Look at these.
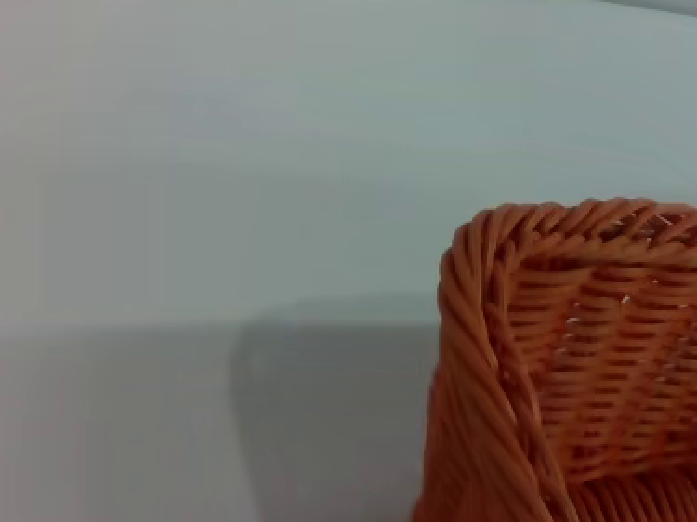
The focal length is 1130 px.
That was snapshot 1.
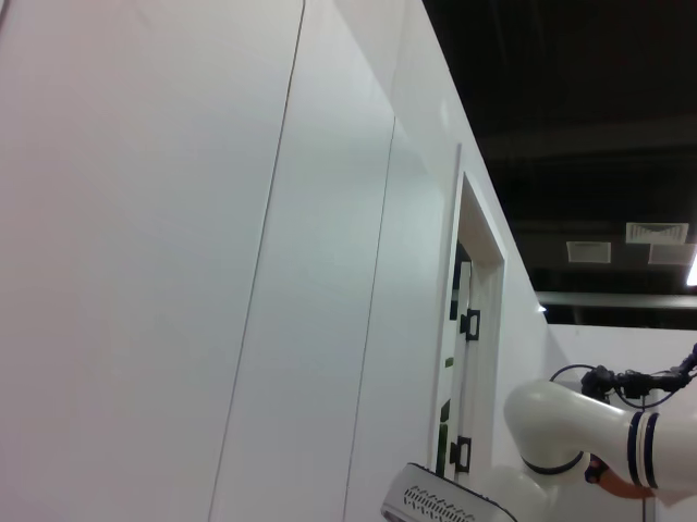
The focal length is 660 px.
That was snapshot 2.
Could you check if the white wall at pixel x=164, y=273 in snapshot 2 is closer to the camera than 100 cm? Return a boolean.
True
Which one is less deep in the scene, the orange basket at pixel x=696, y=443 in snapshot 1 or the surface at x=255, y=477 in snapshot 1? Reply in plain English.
Checking the orange basket at pixel x=696, y=443 in snapshot 1 against the surface at x=255, y=477 in snapshot 1, the one with less depth is the surface at x=255, y=477 in snapshot 1.
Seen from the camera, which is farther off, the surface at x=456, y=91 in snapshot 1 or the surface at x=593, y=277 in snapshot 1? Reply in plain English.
Between the surface at x=456, y=91 in snapshot 1 and the surface at x=593, y=277 in snapshot 1, the object deeper in the scene is the surface at x=456, y=91 in snapshot 1.
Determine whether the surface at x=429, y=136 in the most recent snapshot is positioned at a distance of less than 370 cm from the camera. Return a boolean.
True
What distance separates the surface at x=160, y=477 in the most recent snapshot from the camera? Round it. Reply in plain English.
The surface at x=160, y=477 in the most recent snapshot is at a depth of 63 cm.
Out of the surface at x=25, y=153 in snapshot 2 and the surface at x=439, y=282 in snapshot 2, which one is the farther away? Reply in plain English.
Measured from the camera, the farther of the surface at x=25, y=153 in snapshot 2 and the surface at x=439, y=282 in snapshot 2 is the surface at x=439, y=282 in snapshot 2.
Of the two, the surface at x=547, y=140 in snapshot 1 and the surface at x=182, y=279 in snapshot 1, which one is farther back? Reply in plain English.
Comparing the surface at x=547, y=140 in snapshot 1 with the surface at x=182, y=279 in snapshot 1, the object at greater depth is the surface at x=547, y=140 in snapshot 1.
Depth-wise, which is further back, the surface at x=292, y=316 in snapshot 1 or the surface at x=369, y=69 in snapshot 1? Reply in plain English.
Looking at the surface at x=292, y=316 in snapshot 1 and the surface at x=369, y=69 in snapshot 1, the one further back is the surface at x=369, y=69 in snapshot 1.
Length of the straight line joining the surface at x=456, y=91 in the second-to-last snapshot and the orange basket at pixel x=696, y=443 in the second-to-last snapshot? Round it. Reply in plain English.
In the real scene, the surface at x=456, y=91 in the second-to-last snapshot and the orange basket at pixel x=696, y=443 in the second-to-last snapshot are separated by 18 cm, point to point.
